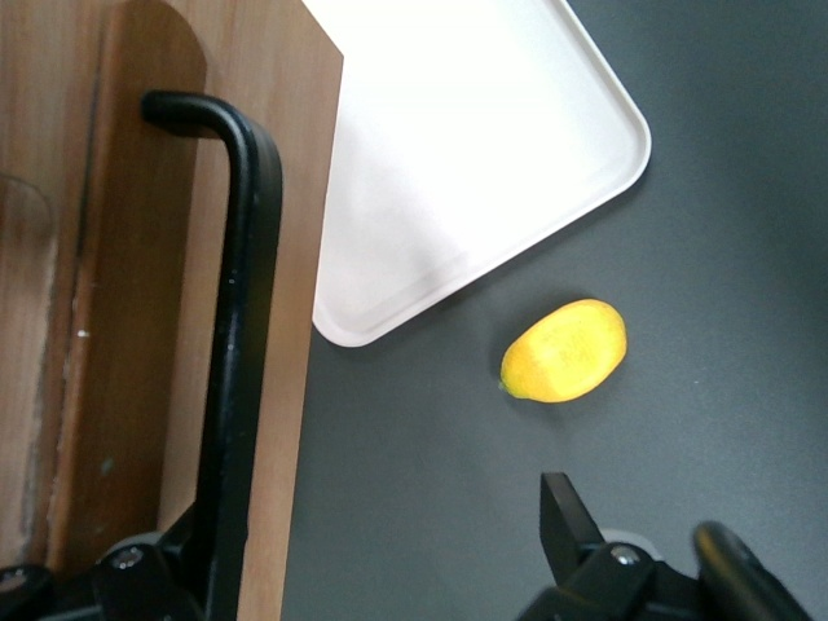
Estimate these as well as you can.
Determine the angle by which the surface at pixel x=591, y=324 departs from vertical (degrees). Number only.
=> 74
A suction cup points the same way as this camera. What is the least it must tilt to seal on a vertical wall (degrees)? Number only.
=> 75
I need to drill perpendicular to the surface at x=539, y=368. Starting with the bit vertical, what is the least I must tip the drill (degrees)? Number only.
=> 9
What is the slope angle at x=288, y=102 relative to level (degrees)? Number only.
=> 87
